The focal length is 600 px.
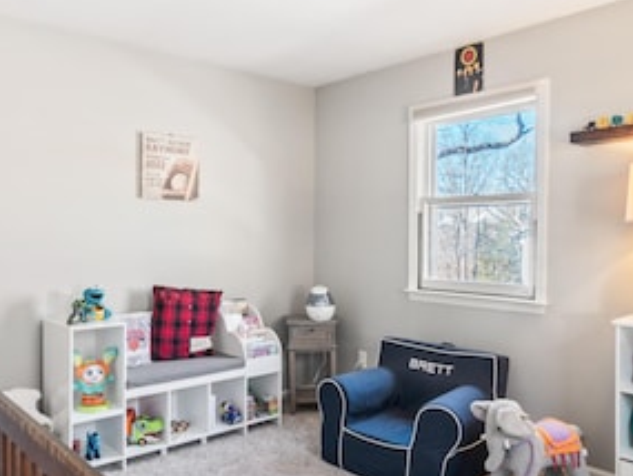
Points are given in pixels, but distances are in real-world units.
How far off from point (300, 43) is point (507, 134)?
4.28 ft

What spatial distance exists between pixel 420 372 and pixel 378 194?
1.31 m

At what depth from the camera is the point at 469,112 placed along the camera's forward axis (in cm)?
361

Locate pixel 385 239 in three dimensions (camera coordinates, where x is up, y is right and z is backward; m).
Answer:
(-0.01, 0.46, -4.05)

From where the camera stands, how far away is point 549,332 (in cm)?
319

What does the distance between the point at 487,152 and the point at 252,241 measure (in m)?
1.67

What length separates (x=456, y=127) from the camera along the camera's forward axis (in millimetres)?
3760

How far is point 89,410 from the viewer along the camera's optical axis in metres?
3.02

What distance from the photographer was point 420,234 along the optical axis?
3875mm

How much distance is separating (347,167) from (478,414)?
2.11 metres

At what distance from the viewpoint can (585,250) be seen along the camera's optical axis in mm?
3062

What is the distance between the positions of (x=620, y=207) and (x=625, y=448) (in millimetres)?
1110

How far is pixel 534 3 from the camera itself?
2984mm

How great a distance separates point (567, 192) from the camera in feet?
10.3

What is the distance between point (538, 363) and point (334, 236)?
1.73 meters

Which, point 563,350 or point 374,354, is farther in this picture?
point 374,354

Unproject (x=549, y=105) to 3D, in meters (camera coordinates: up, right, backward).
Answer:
(0.68, 1.21, -3.19)

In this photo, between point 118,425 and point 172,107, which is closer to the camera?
point 118,425

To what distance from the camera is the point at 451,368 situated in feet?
10.6

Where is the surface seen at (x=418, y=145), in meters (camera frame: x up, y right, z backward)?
(0.58, 0.64, -3.87)
